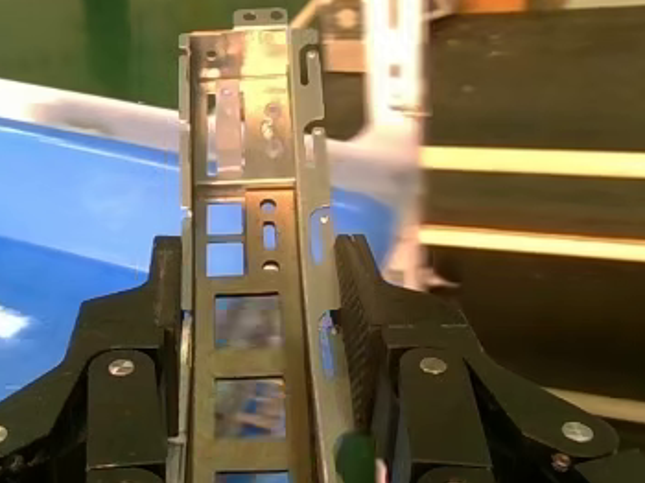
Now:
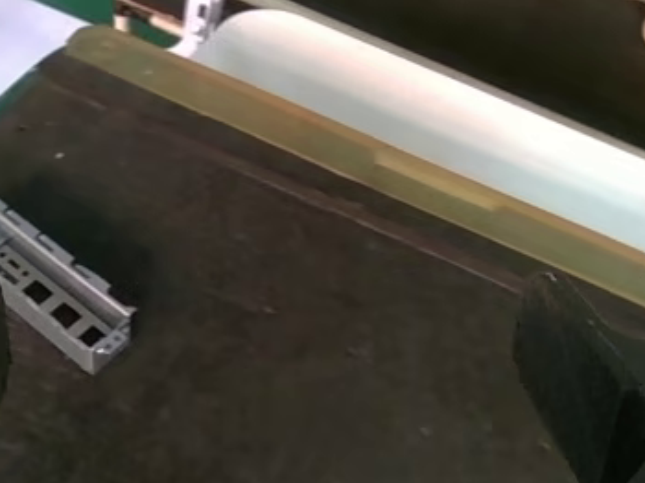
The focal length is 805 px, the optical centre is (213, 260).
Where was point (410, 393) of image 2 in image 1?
out of view
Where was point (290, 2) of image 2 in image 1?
hidden
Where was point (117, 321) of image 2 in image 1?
out of view
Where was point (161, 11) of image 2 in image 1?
hidden
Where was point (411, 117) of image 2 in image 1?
out of view
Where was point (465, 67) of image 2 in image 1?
[613, 380]
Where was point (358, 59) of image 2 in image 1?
out of view
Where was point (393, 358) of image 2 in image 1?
out of view
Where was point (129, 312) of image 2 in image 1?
out of view
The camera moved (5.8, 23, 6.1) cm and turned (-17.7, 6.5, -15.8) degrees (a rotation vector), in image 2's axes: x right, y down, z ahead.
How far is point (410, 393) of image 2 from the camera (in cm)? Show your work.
In image 1: out of view, so can't triangulate
Depth by eye: about 39.1 cm
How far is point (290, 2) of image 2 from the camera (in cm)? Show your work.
In image 1: hidden, so can't triangulate
Depth by eye: about 127.8 cm
